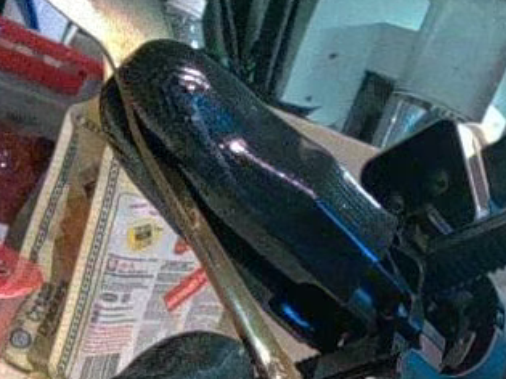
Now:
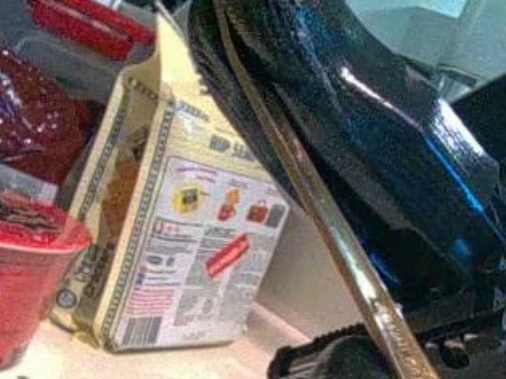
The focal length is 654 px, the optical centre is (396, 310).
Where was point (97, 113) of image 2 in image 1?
[47, 150]
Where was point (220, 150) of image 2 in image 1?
hidden
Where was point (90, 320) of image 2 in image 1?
[45, 360]
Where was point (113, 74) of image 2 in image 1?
[63, 110]
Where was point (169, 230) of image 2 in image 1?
[123, 267]
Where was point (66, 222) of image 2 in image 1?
[16, 263]
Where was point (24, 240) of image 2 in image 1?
out of view
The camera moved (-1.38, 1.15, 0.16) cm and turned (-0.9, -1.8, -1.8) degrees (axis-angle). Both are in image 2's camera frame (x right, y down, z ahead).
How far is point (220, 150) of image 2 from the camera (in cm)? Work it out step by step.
Same point in image 1: hidden, so can't triangulate
Depth by eye ≈ 42.2 cm
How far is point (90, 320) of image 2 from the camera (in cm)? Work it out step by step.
Same point in image 1: (45, 360)
Lens distortion: small
Corrected for the turn = (45, 360) rotated by (0.9, 1.8, 1.8) degrees = (70, 338)
Disparity in x = 70 - 90 = -20 px
Pixels from centre = 70 - 396 = -326 px
Depth = (focal length * move right - pixels from centre * move ahead) / disparity = (654 * (-1.38) - (-326) * 0.16) / (-20) = (-902.52 - (-52.16)) / (-20) = -850.36 / (-20) = 42.5 cm
